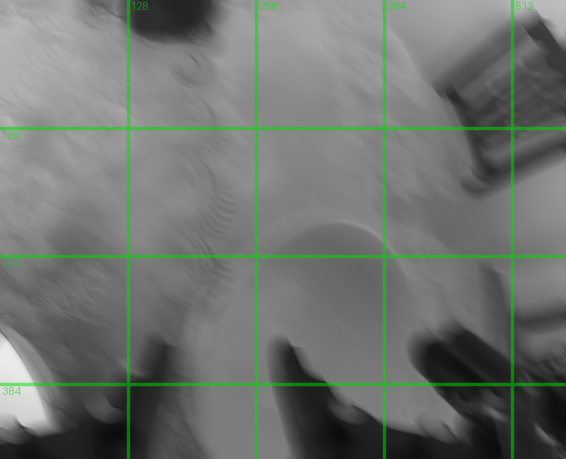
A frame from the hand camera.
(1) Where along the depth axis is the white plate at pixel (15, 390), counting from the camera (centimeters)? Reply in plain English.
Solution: The white plate at pixel (15, 390) sits about 8.9 cm away.
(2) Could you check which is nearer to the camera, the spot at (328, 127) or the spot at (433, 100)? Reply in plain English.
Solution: It looks like the spot at (328, 127) is nearer.
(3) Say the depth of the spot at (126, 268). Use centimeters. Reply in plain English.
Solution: About 18.2 cm from the camera.
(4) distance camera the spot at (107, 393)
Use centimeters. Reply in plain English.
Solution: Looks like 15.3 cm.
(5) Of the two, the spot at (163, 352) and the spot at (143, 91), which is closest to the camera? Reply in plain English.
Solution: The spot at (163, 352) is the nearer one.
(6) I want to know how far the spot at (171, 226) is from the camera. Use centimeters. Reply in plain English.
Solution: 19.9 cm or so.
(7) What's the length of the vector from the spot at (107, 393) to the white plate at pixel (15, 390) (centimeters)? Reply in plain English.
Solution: That's roughly 7.1 cm.
